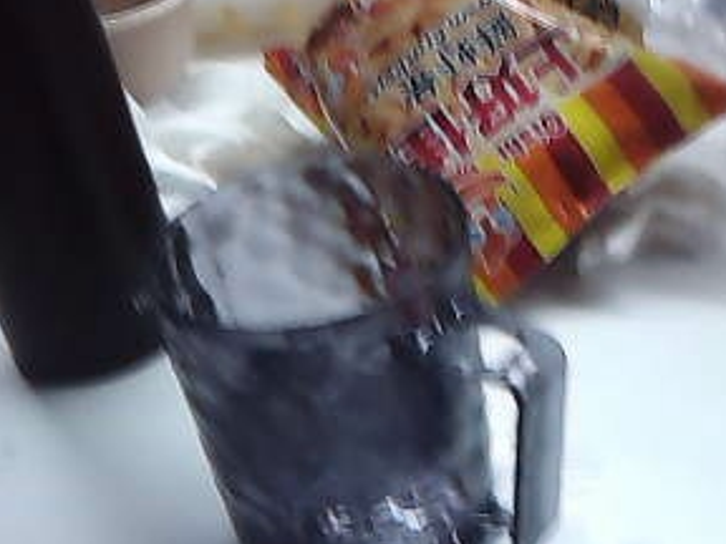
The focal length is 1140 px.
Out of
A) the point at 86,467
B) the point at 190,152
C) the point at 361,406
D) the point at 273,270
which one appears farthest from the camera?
the point at 190,152

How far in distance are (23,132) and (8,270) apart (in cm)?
5.3

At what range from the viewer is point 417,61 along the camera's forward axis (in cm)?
42.2

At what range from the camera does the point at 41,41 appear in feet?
1.114

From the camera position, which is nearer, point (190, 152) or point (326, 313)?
point (326, 313)

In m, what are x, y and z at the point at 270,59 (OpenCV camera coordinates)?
(-0.040, -0.094, 0.515)

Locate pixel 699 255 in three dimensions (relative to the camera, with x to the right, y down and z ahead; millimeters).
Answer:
(120, -6, 401)

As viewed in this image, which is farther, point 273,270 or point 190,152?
point 190,152

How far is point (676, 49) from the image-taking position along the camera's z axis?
0.392 metres

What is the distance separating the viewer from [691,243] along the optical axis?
0.401m

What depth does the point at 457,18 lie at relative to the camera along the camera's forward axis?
1.385 feet

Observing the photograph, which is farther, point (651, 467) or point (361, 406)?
point (651, 467)

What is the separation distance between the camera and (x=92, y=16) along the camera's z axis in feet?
1.167

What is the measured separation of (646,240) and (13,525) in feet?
0.756

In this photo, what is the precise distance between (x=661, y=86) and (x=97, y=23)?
0.187 m

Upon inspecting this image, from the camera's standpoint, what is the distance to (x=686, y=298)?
15.03 inches

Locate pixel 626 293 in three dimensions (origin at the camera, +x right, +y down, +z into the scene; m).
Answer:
(0.091, 0.007, 0.390)

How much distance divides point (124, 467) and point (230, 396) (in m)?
0.115

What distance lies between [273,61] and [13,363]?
0.586ft

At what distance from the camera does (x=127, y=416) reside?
37.9 cm

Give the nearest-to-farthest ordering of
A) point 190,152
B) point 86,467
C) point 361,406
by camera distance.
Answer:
1. point 361,406
2. point 86,467
3. point 190,152

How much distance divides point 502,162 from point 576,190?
0.027m

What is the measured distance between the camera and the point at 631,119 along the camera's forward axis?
1.278 feet
